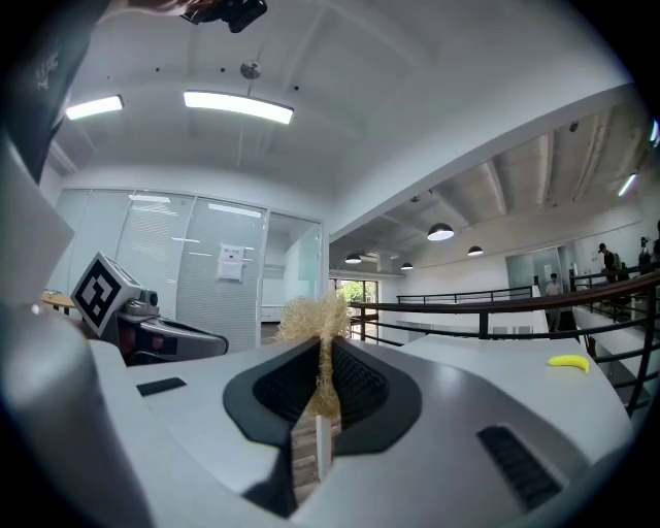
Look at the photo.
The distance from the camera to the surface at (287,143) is 2.38 metres.
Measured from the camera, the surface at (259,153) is 2.36 metres away.
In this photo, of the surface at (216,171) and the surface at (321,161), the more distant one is the surface at (321,161).
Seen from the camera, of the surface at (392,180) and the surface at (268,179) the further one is the surface at (268,179).
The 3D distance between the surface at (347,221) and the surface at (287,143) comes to 1.82 metres.
